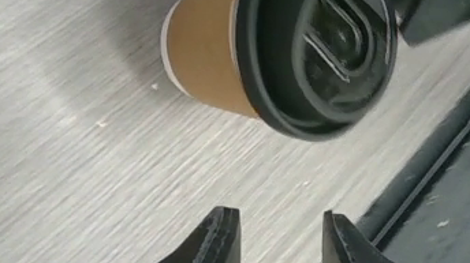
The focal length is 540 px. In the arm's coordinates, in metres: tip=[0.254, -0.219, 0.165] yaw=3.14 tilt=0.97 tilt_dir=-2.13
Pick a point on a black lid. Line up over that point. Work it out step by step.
Black lid: at (314, 21)
Where the gripper would land: (97, 166)
Gap right in the picture ≈ 0.050 m
Gap up in the picture ≈ 0.063 m
Picture right, in the arm's axes = (cos(yaw), sin(yaw)) = (cos(3.14), sin(3.14)) = (-1.000, 0.002)
Picture up, in the arm's axes = (-sin(yaw), cos(yaw)) = (-0.002, -1.000)
Move = gap right × picture right + gap up × picture up = 0.050 × (-1.000, 0.002) + 0.063 × (-0.002, -1.000) = (-0.050, -0.063) m
New position = tip + move = (0.254, -0.219) + (-0.050, -0.063) = (0.204, -0.282) m
Length of the move = √((-0.050)² + (-0.063)²) = 0.080 m
Lined up to begin with (within 0.02 m)? 0.080 ≥ 0.02, so no
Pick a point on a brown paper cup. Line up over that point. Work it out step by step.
Brown paper cup: at (200, 62)
Where the gripper would land: (97, 166)
Gap right in the picture ≈ 0.029 m
Gap up in the picture ≈ 0.050 m
Picture right, in the arm's axes = (cos(yaw), sin(yaw)) = (cos(3.14), sin(3.14)) = (-1.000, 0.002)
Picture up, in the arm's axes = (-sin(yaw), cos(yaw)) = (-0.002, -1.000)
Move = gap right × picture right + gap up × picture up = 0.029 × (-1.000, 0.002) + 0.050 × (-0.002, -1.000) = (-0.029, -0.050) m
New position = tip + move = (0.254, -0.219) + (-0.029, -0.050) = (0.225, -0.269) m
Length of the move = √((-0.029)² + (-0.050)²) = 0.058 m
Lined up to begin with (within 0.02 m)? 0.058 ≥ 0.02, so no
